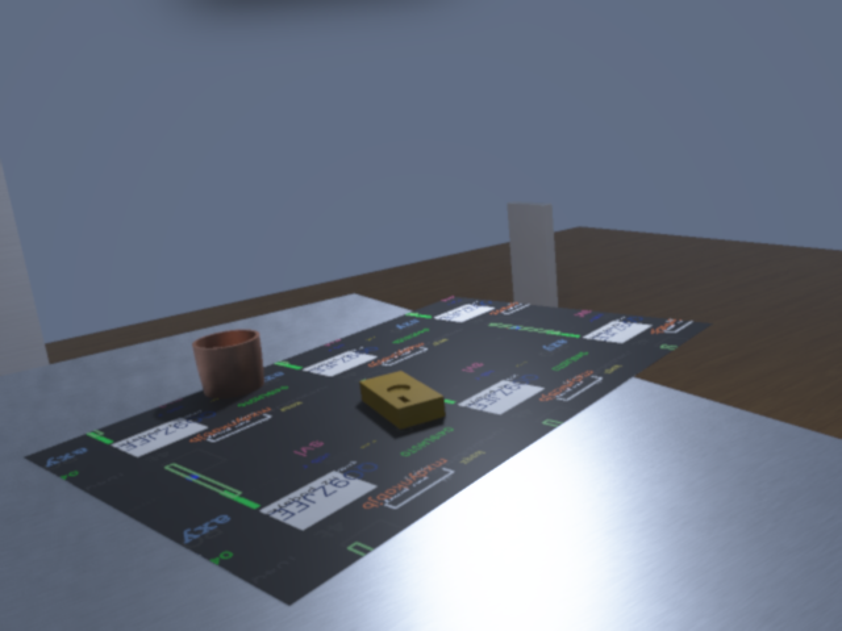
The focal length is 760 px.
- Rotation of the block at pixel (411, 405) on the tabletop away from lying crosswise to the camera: 64 degrees
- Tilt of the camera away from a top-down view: 75 degrees
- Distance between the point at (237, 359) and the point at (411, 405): 22.8 cm
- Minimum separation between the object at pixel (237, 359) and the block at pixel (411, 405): 13.5 cm
